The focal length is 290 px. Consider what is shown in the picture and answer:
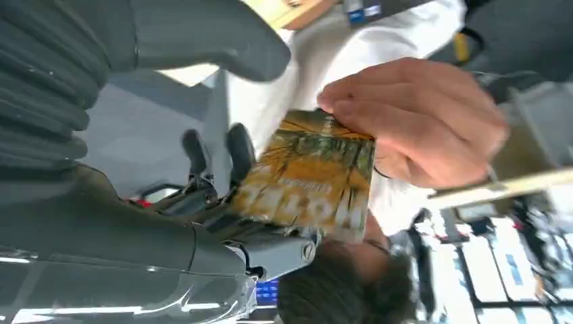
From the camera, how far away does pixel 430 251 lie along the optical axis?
1.553 m

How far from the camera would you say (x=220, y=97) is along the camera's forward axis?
1462 mm

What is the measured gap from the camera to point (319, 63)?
20.30 inches

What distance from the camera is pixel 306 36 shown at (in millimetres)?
534

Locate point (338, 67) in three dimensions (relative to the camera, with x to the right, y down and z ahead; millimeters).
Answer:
(91, -171, 517)

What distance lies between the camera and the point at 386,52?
526 mm

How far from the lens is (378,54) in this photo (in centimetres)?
52.4

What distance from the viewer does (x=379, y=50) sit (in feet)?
1.714

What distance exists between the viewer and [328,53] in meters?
0.511

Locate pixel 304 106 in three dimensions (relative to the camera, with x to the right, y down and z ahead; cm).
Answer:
(3.2, -10.3, 52.2)

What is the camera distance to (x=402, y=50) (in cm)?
53.5

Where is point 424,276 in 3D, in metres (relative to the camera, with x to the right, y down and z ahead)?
(0.713, 0.581, 1.502)
